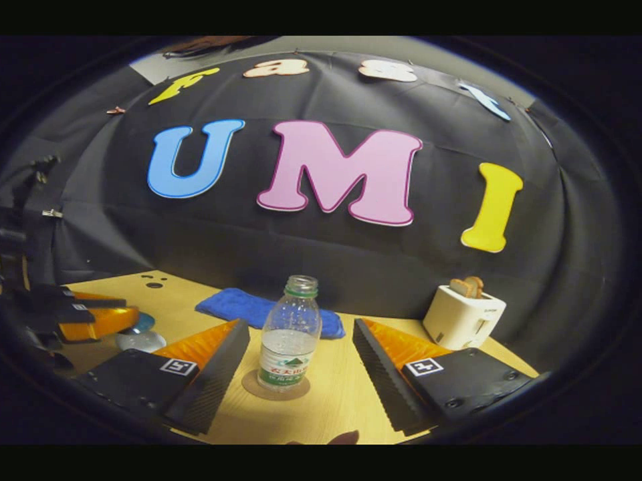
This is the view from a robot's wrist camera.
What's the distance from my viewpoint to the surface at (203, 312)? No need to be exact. 0.48 meters or so.
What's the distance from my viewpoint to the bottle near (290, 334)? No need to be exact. 0.23 meters or so.
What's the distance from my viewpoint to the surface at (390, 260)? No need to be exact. 0.62 meters or so.
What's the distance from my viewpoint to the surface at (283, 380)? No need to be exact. 0.24 meters or so.
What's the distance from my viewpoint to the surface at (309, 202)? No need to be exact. 0.61 meters or so.
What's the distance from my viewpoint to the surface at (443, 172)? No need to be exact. 0.59 meters or so.
